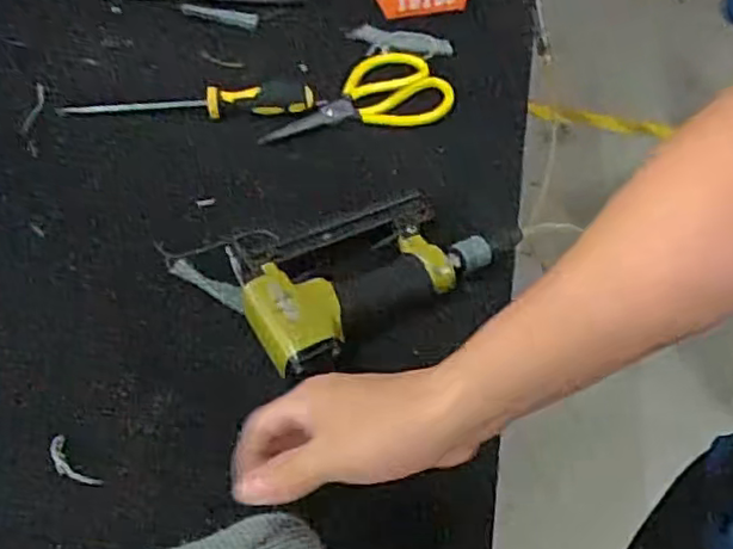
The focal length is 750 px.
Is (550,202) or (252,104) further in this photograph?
(550,202)

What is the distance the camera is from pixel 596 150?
1856 mm

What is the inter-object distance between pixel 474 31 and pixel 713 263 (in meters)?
0.757

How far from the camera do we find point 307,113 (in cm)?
75.1

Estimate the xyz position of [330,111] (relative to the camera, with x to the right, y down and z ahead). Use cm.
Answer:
(-3.7, -16.4, 75.2)

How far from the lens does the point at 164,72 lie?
0.804 metres

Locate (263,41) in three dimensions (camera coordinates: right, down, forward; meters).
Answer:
(-0.115, -0.261, 0.836)

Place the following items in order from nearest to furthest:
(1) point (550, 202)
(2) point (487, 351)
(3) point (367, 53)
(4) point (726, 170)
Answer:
(4) point (726, 170), (2) point (487, 351), (3) point (367, 53), (1) point (550, 202)

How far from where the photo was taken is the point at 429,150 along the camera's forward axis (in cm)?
77.1

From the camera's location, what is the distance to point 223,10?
0.849 meters

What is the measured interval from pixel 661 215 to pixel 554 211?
1.426 m

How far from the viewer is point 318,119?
29.49 inches

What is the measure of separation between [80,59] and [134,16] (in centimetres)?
8.4

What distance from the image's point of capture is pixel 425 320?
2.076 feet

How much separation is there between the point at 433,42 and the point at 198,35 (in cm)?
26.3

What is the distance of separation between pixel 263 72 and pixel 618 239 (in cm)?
54.4

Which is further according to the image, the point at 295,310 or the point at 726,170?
the point at 295,310

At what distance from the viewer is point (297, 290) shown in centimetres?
59.1

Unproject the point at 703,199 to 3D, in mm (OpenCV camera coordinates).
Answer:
(162, -36, 359)

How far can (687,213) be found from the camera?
362mm

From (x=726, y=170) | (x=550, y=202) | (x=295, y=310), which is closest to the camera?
(x=726, y=170)

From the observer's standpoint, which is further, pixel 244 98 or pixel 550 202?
pixel 550 202

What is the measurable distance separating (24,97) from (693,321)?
0.634m
